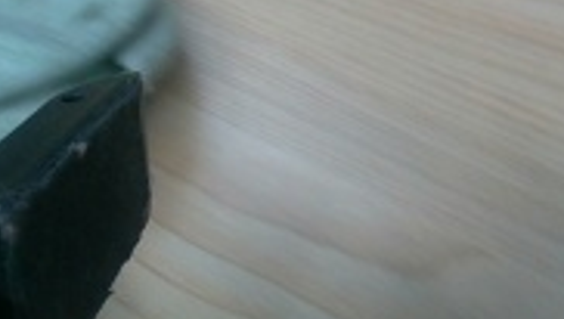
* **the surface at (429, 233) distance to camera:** 15.6 cm
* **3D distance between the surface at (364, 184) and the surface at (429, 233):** 2.0 cm
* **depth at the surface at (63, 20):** 16.8 cm
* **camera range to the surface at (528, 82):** 17.4 cm
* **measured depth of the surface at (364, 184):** 16.4 cm
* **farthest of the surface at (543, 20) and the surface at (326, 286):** The surface at (543, 20)
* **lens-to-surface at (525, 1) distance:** 18.7 cm
